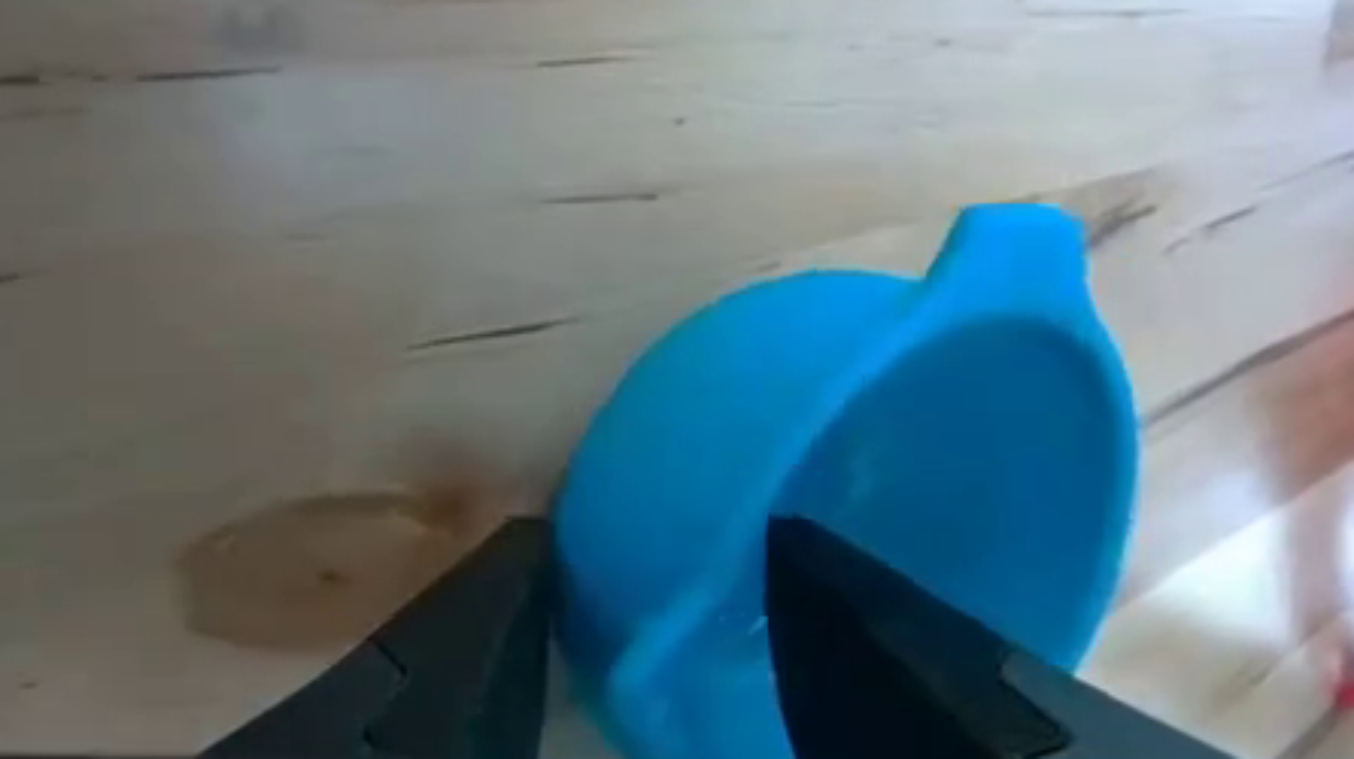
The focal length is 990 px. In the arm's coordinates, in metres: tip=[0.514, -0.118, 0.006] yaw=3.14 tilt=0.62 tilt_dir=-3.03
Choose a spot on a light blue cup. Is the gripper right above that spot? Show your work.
Light blue cup: pixel (960, 472)
Going straight down, the gripper lands at: (613, 532)
Offset right in the picture ≈ 0.035 m
Offset up in the picture ≈ 0.007 m
Picture right, in the arm's axes = (cos(yaw), sin(yaw)) = (cos(3.14), sin(3.14)) = (-1.000, 0.002)
Picture up, in the arm's axes = (-sin(yaw), cos(yaw)) = (-0.002, -1.000)
Move = offset right × picture right + offset up × picture up = 0.035 × (-1.000, 0.002) + 0.007 × (-0.002, -1.000) = (-0.035, -0.007) m
Goal = tip + move = (0.514, -0.118) + (-0.035, -0.007) = (0.479, -0.125) m
Length of the move = √((-0.035)² + (-0.007)²) = 0.036 m
Lined up (within 0.02 m)? 0.036 ≥ 0.02, so no
